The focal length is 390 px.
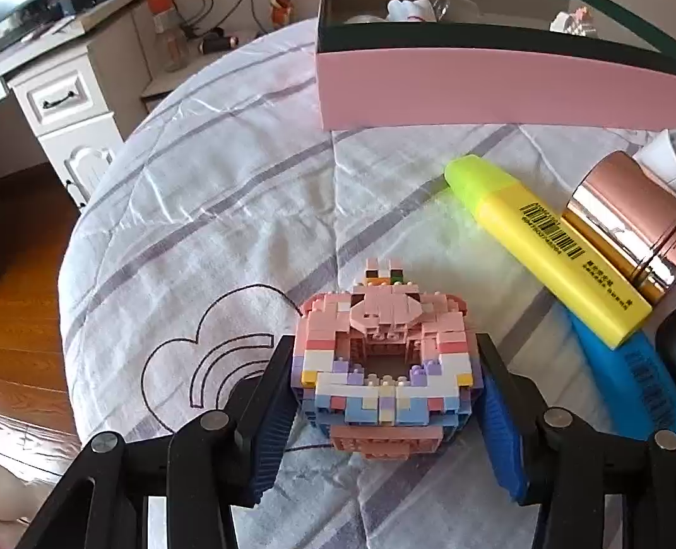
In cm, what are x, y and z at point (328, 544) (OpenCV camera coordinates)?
(-0.5, 7.3, 8.7)

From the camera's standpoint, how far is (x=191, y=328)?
0.427ft

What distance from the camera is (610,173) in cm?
11.3

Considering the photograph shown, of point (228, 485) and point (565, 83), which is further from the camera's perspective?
point (565, 83)

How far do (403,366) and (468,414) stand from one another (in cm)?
2.6

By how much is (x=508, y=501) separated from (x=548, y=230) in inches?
3.54

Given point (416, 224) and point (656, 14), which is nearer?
point (416, 224)

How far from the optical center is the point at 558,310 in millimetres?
122

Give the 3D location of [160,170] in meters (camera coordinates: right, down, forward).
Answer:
(-0.096, -0.053, 0.188)

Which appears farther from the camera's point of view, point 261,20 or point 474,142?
point 261,20

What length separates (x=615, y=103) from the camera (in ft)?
0.586

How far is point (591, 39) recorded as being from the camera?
0.152 metres

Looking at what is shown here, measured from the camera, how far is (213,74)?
26.3cm

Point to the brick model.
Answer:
(386, 367)

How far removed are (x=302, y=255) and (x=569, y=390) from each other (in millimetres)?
106

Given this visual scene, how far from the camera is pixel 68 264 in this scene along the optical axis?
16.2cm

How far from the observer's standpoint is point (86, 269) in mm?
153

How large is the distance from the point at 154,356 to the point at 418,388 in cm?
9.1
